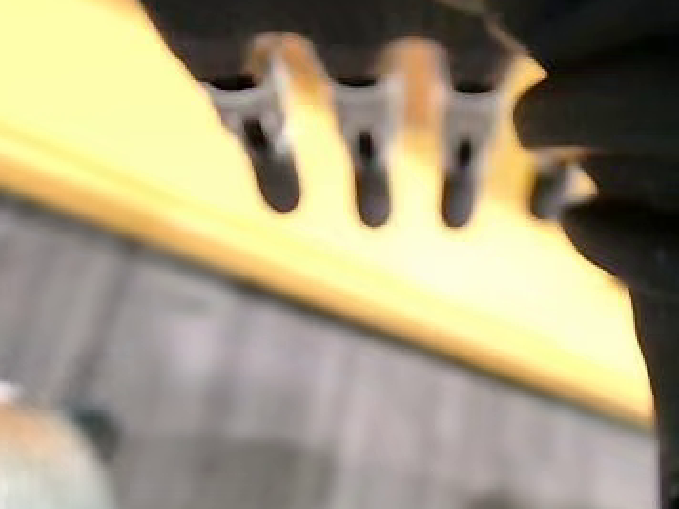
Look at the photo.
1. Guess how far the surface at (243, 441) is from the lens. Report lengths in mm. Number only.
531
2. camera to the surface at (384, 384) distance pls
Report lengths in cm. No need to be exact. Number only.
62
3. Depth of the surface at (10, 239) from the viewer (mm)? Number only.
513
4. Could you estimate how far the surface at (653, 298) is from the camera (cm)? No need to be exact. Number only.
6
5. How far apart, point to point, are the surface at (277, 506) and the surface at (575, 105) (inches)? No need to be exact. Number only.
21
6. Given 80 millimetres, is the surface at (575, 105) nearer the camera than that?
yes
